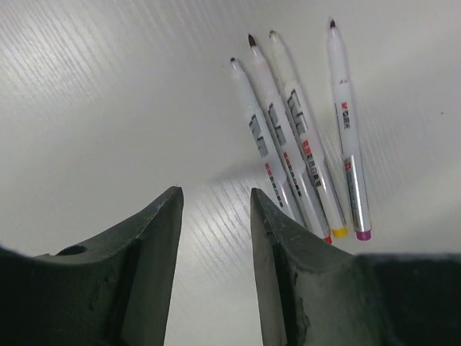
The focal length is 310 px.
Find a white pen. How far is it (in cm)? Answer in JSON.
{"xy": [339, 73], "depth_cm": 17.0}
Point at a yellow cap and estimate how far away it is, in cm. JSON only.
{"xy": [342, 232], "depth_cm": 19.2}
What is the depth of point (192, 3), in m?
0.163
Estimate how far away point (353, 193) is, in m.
0.188
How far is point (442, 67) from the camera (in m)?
0.175
